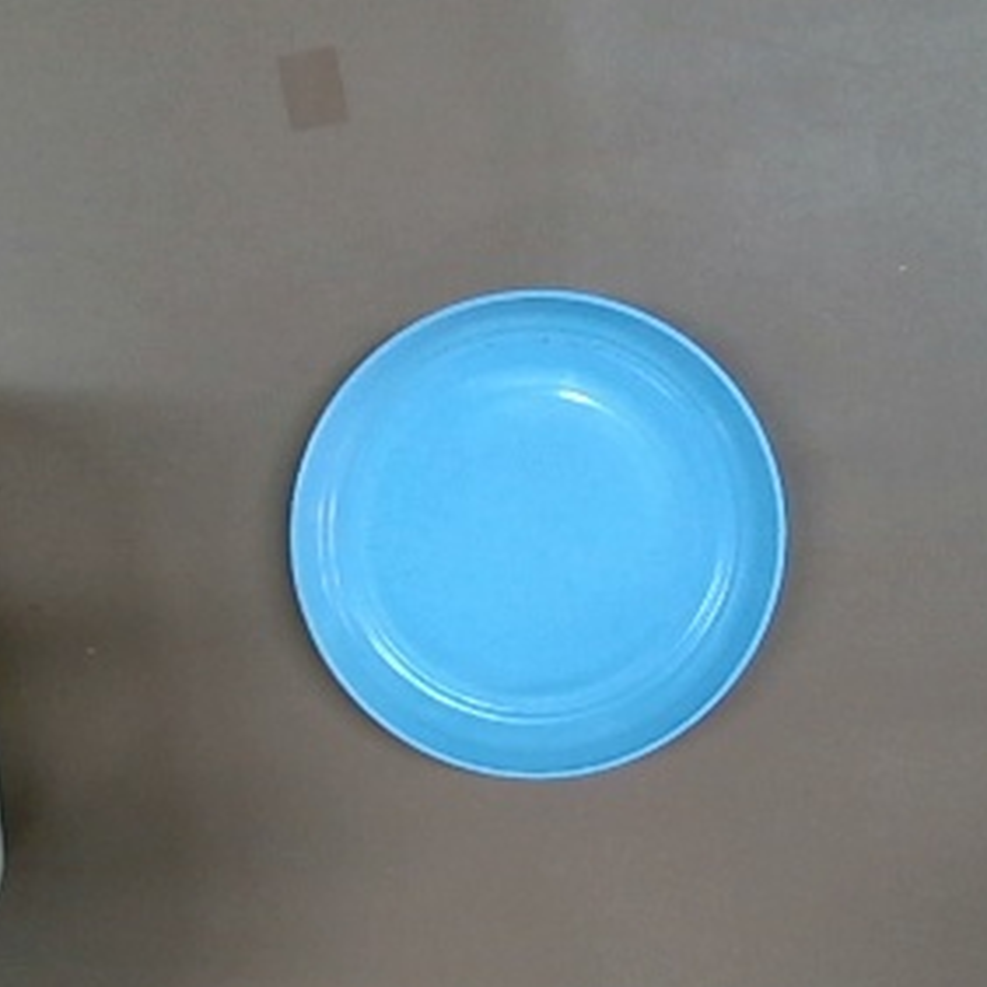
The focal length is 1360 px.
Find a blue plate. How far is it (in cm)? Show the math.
Position in the image: (540, 502)
Endpoints: (292, 533), (785, 533)
Size in the image = 785 − 292 = 493 px
Physical size ≈ 19.9 cm
Depth = focal length × physical size / size in the image = 1360 × 19.9 / 493 = 54.9 cm
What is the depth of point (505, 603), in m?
0.563
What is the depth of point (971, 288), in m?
0.550
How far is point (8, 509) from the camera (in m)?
0.569
